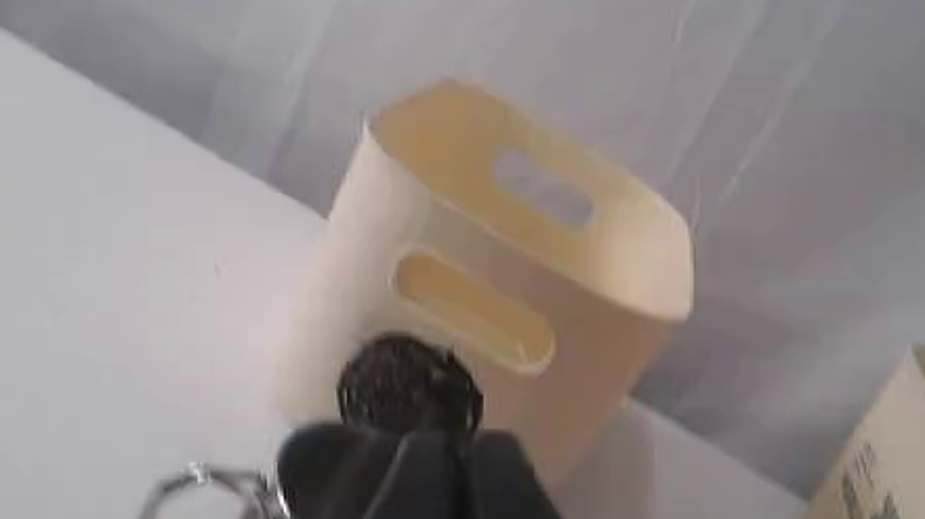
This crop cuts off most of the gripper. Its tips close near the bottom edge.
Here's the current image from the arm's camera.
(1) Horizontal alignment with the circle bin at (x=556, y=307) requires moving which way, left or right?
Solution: right
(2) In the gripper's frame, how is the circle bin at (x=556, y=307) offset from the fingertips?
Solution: 4.7 cm to the right, 12.0 cm down, 31.4 cm forward
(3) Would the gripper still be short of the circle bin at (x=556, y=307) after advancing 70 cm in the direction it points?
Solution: no
